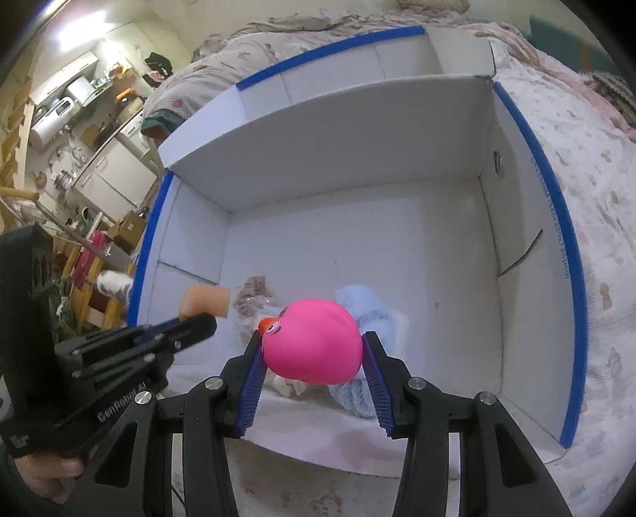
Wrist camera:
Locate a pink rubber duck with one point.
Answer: 314,346
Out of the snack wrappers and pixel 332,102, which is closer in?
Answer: snack wrappers not found
